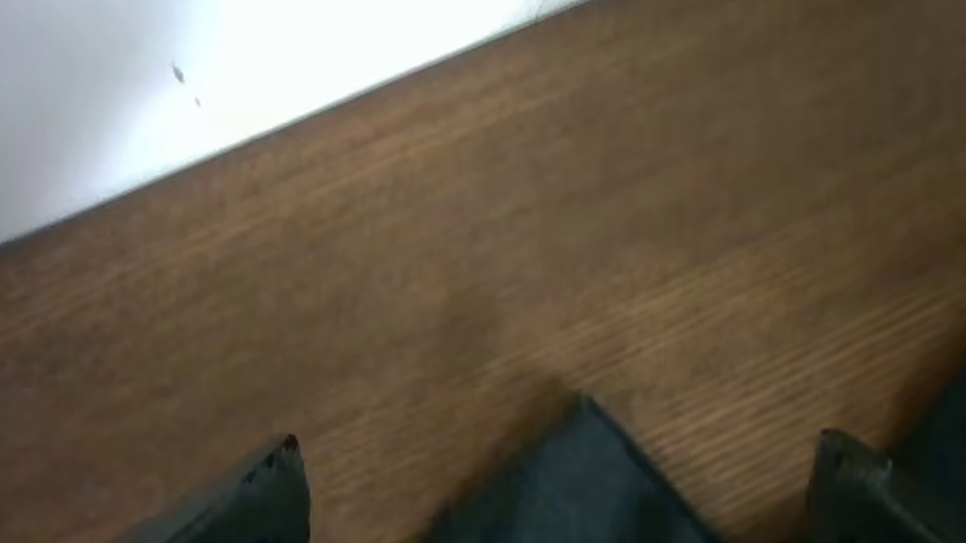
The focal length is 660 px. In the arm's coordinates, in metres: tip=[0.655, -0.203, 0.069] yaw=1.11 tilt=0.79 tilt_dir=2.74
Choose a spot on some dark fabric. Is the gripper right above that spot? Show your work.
Dark fabric: at (576, 527)
Where the gripper would land: (576, 464)
Offset right in the picture ≈ 0.000 m
Offset up in the picture ≈ -0.014 m
Picture right, in the arm's axes = (cos(yaw), sin(yaw)) = (cos(1.11), sin(1.11)) = (0.445, 0.896)
Picture up, in the arm's axes = (-sin(yaw), cos(yaw)) = (-0.896, 0.445)
Move = offset right × picture right + offset up × picture up = 0.000 × (0.445, 0.896) + (-0.014) × (-0.896, 0.445) = (0.013, -0.006) m
Target = tip + move = (0.655, -0.203) + (0.013, -0.006) = (0.668, -0.209) m
Length of the move = √(0.013² + (-0.006)²) = 0.014 m
Lined up (within 0.02 m)? 0.014 < 0.02, so yes
